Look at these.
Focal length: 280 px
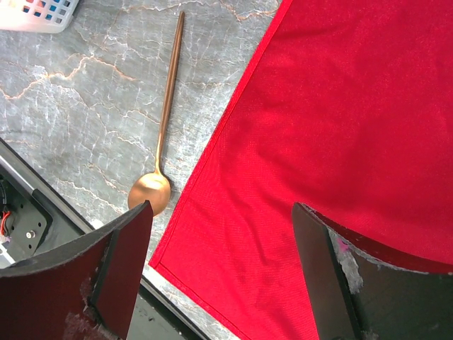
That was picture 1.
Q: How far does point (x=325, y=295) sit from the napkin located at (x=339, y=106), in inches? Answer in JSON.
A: {"value_in": 6.8}
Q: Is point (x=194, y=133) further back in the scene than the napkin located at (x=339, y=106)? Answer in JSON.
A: {"value": true}
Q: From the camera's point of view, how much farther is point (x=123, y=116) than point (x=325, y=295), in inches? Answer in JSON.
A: {"value_in": 8.2}
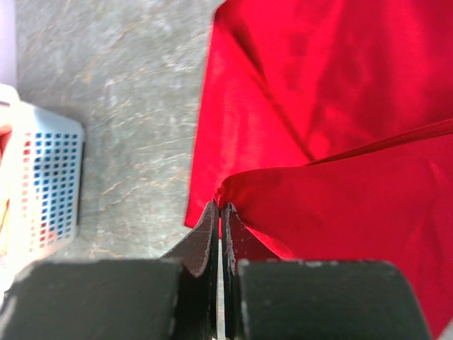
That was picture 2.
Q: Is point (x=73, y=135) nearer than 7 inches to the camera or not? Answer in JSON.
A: {"value": false}
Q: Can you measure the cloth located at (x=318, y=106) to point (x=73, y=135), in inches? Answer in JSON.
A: {"value_in": 13.5}
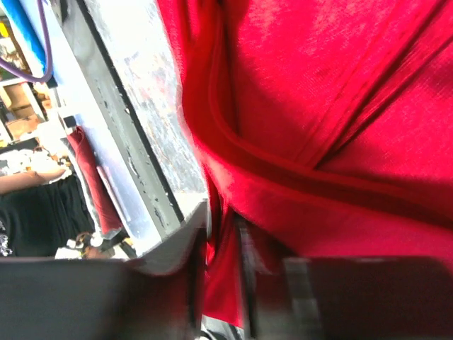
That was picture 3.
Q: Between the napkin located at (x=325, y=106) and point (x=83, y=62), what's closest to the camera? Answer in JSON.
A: {"value": "napkin located at (x=325, y=106)"}
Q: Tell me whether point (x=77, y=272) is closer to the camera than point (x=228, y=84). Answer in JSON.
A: {"value": true}
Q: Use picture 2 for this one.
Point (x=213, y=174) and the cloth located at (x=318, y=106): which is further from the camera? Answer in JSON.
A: {"value": "point (x=213, y=174)"}
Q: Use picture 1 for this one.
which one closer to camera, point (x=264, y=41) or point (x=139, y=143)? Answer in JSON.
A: {"value": "point (x=264, y=41)"}
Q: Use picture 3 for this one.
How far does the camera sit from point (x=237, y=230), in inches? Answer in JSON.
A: {"value_in": 4.2}
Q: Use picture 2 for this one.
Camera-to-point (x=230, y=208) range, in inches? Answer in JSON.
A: {"value_in": 5.3}
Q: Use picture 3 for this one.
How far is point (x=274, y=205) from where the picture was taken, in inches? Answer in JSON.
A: {"value_in": 3.5}
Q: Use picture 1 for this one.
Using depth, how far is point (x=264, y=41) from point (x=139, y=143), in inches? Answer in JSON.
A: {"value_in": 6.6}
